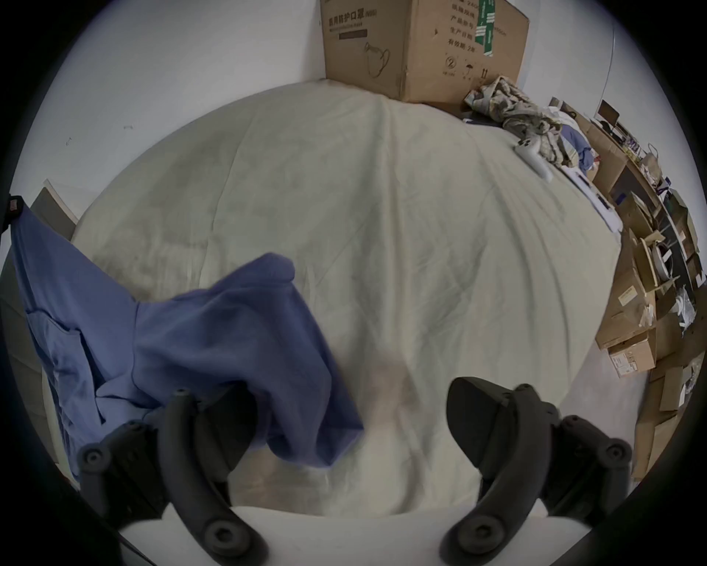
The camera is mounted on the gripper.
Operator: Estimate the camera's range to the surface at (499, 362).
A: 61 mm
B: 131 mm
Robot: B
Operator: Quick one: depth of the surface at (201, 270)?
A: 172 mm
B: 523 mm
C: 300 mm
D: 98 mm
Robot: A
Operator: Find which of the surface at (301, 451) and the surface at (337, 98) lies farther from the camera.
A: the surface at (337, 98)
B: the surface at (301, 451)
Robot: A
Operator: how far away is the surface at (447, 441) from the camera in this shot
A: 176 mm
B: 108 mm
Robot: B
Operator: is the surface at (331, 169) more distant from the lens than the surface at (318, 263)
A: Yes
B: No
Robot: A
